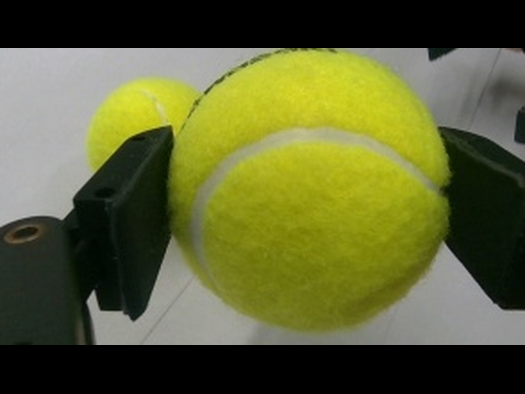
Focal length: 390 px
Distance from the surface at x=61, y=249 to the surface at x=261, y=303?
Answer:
About 0.043 m.
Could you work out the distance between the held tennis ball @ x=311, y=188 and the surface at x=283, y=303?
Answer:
About 0.028 m.
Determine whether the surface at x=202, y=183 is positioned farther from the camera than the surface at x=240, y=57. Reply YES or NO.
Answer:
NO.
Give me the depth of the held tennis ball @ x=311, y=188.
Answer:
About 0.075 m.
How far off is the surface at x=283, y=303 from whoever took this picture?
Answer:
About 0.087 m.
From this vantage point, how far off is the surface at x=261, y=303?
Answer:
About 0.089 m.
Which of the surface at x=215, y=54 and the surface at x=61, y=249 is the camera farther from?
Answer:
The surface at x=215, y=54.
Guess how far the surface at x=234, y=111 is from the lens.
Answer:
About 0.080 m.
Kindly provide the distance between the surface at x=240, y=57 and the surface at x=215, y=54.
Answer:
About 0.020 m.
